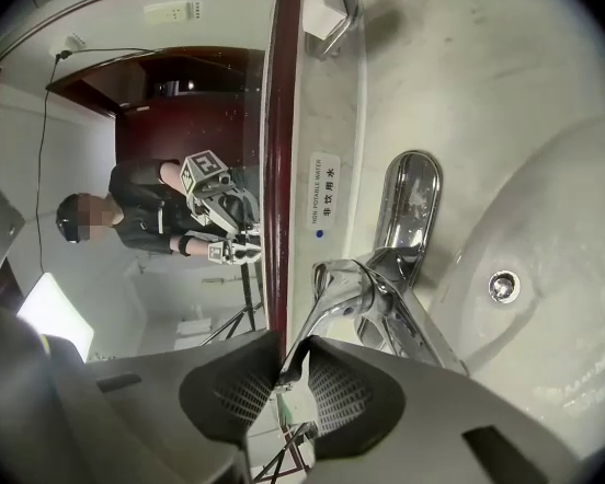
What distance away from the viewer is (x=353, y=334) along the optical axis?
262mm

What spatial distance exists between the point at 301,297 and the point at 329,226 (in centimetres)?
12.1

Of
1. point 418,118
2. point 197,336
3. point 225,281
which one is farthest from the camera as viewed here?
point 225,281

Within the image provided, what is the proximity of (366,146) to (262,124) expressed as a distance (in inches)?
5.36

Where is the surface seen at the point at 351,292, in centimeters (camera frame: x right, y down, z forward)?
(3.9, 4.0, 12.5)

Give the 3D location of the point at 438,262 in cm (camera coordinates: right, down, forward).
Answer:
(13.6, 1.9, 13.8)

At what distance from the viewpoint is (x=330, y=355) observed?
75 mm

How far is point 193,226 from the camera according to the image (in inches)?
29.36

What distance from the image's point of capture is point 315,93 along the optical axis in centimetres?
15.8

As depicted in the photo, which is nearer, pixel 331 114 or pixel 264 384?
pixel 264 384

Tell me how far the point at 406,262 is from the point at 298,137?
186mm

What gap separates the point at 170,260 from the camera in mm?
1536

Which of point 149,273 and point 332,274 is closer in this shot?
point 332,274

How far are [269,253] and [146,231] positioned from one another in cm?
86.8

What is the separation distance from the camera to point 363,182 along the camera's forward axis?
0.215 metres

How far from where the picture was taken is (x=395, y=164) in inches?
6.56

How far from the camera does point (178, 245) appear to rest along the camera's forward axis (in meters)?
0.707

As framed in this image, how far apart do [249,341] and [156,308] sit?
2105 mm

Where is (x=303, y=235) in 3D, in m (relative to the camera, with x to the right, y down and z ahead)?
(0.001, -0.008, 0.221)

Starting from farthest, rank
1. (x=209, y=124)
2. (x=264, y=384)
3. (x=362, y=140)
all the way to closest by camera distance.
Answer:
(x=209, y=124) > (x=362, y=140) > (x=264, y=384)

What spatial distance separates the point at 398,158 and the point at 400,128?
0.035 m

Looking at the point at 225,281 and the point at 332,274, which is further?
the point at 225,281

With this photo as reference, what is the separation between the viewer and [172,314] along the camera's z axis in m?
1.438
